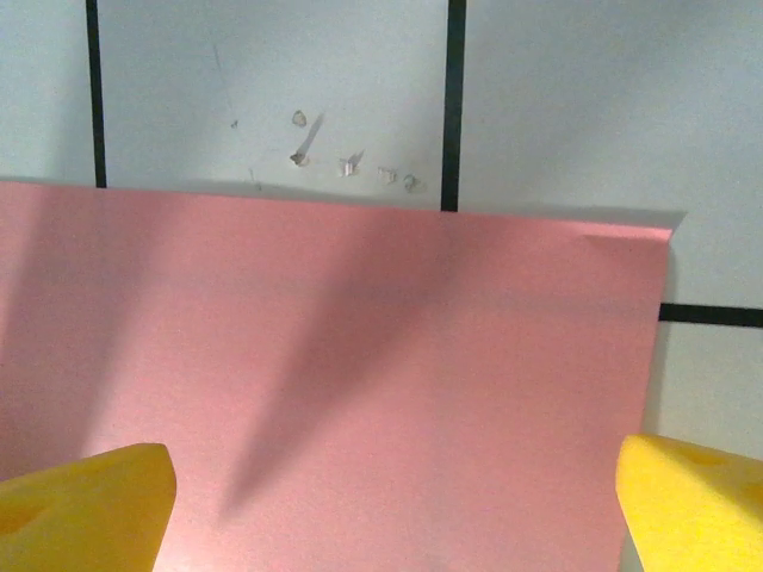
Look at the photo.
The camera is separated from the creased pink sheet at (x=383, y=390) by 0.12 m.
